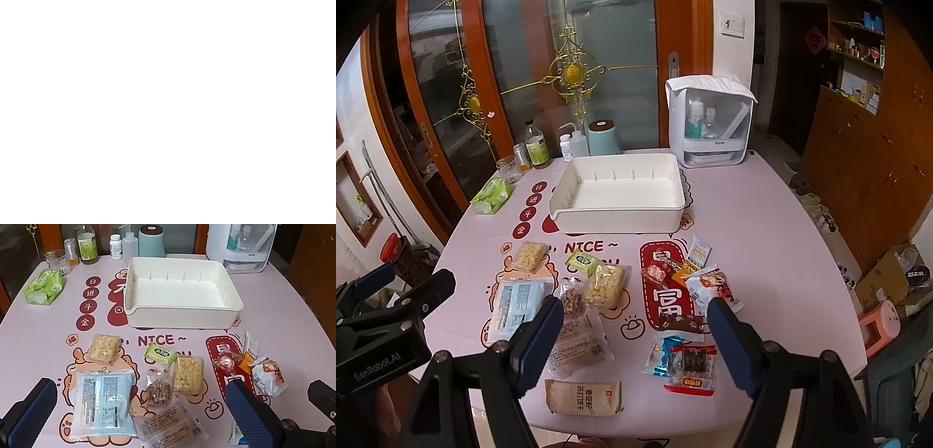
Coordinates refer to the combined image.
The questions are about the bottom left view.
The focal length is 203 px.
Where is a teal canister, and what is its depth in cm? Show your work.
Pixel: (151, 240)
Opposite edges: (138, 241), (164, 241)
Apparent size = 164 - 138 = 26 px
Actual size ≈ 9.8 cm
Depth = focal length * actual size / apparent size = 203 * 9.8 / 26 = 76.5 cm
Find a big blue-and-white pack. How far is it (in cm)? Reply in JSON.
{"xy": [104, 403], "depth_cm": 38.2}
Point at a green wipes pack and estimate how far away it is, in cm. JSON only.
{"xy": [44, 285], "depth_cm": 63.1}
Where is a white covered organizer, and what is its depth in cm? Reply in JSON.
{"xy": [241, 233], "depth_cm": 64.1}
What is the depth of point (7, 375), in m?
0.442
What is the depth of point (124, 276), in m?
0.729
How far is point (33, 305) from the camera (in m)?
0.631
